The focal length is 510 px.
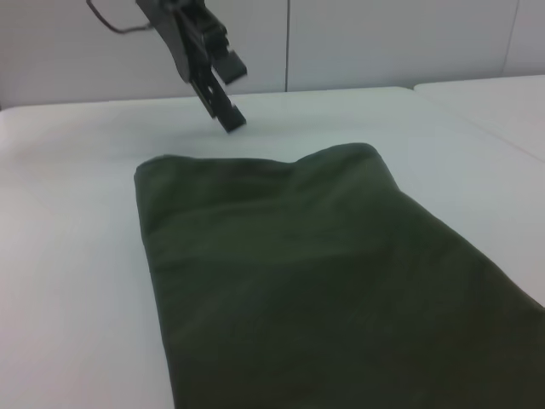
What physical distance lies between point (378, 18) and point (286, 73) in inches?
6.49

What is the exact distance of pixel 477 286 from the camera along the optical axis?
0.358 meters

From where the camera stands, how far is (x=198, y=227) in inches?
16.72

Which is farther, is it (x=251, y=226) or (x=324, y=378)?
(x=251, y=226)

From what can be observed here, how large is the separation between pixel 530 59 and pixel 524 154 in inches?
16.17

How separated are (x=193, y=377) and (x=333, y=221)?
193 millimetres

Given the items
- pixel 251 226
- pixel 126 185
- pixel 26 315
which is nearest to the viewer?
pixel 26 315

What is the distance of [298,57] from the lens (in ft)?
2.643

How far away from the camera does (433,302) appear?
34.1 cm

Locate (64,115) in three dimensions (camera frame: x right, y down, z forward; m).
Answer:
(-0.286, -0.122, 0.697)

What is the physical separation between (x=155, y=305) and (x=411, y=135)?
418 millimetres

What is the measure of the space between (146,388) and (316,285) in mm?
126

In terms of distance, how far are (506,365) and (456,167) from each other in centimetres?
30.3

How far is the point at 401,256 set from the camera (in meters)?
0.389

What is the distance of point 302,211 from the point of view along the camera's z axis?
0.448 meters

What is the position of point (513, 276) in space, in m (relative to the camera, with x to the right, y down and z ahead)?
(0.171, 0.051, 0.376)

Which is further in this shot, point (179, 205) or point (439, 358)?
point (179, 205)

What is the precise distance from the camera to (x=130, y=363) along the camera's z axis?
1.002 feet

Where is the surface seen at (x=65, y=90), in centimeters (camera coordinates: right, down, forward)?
(-30.1, -16.4, 74.1)

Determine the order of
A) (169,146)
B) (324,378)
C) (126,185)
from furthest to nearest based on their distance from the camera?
(169,146)
(126,185)
(324,378)

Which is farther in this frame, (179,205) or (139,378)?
(179,205)

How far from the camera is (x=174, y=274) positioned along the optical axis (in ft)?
1.199

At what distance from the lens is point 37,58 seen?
71.2 centimetres
